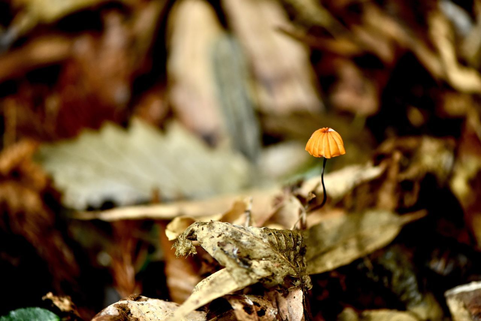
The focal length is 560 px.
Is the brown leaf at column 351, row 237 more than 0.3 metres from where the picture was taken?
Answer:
no
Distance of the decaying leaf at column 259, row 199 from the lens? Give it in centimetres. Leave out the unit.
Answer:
19.8
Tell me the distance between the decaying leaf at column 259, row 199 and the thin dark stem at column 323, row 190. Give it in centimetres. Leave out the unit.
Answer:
3.7
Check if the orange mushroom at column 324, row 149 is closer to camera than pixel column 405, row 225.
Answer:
yes
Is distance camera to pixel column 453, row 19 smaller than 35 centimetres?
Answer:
yes
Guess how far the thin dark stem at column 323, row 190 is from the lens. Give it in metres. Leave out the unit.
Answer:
0.165
